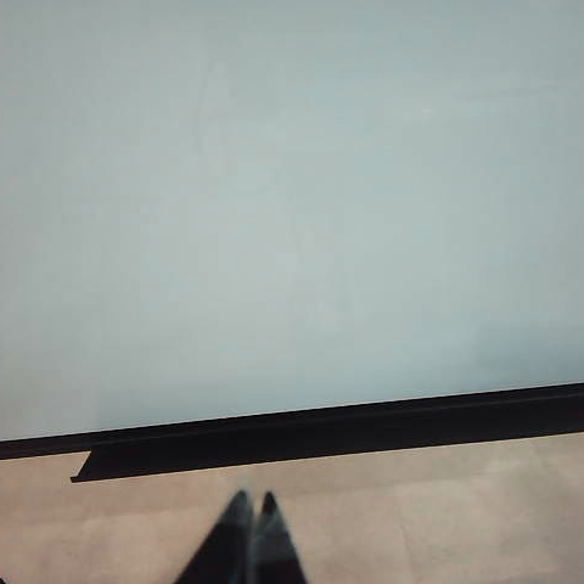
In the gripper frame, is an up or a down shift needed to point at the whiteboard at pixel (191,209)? down
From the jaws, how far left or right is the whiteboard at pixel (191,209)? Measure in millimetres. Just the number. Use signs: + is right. -95
